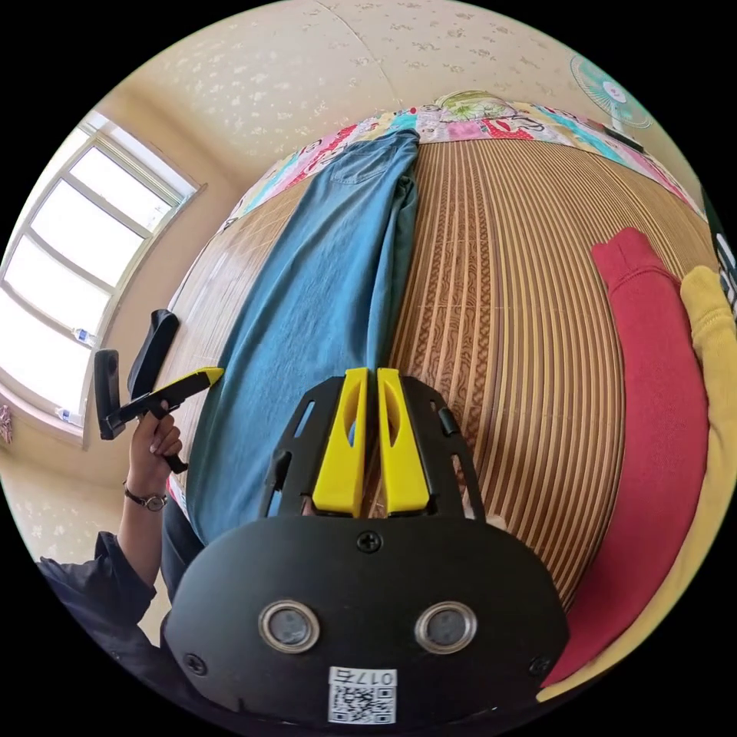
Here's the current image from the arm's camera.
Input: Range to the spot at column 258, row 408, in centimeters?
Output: 22.1 cm
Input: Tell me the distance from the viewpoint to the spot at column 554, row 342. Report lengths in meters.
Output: 0.121 m
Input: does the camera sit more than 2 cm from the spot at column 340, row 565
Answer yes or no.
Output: yes
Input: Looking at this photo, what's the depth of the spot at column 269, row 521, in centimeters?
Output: 4.8 cm
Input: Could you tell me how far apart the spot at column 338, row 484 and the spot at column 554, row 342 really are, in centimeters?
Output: 16.9 cm
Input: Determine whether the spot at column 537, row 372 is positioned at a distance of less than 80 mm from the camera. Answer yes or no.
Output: no
